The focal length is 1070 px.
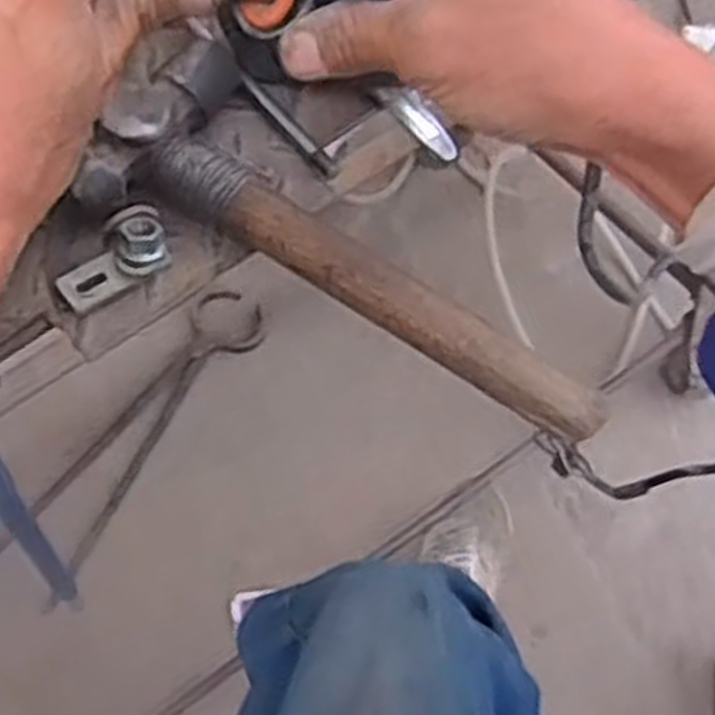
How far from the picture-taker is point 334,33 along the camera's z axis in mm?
384

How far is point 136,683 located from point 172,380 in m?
0.39

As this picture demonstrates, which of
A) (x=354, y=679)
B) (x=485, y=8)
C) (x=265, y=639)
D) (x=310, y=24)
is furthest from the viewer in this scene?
(x=265, y=639)

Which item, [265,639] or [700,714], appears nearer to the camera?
[265,639]

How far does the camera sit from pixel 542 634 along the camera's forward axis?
1.30m

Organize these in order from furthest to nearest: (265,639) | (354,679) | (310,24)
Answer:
(265,639)
(354,679)
(310,24)

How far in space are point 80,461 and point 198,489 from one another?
0.15 meters

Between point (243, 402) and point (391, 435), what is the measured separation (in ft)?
0.65

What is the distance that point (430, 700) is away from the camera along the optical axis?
578mm

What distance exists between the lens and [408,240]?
4.994 feet

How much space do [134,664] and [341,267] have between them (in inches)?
32.56

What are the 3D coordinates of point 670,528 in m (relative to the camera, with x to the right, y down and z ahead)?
(0.391, 0.216, 1.336)

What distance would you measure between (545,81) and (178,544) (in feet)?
3.46

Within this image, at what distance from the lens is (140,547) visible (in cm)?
130.3

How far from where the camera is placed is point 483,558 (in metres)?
1.14

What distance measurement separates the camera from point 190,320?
1439 mm

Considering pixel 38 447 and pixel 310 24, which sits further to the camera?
pixel 38 447

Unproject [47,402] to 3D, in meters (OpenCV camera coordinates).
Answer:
(-0.367, 0.055, 1.269)

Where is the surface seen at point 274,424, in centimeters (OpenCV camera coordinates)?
(-10.7, 8.8, 138.3)

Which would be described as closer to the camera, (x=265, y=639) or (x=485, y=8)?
(x=485, y=8)

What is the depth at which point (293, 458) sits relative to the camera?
1.37 m

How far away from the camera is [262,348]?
4.648 ft

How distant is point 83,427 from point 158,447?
0.341 feet
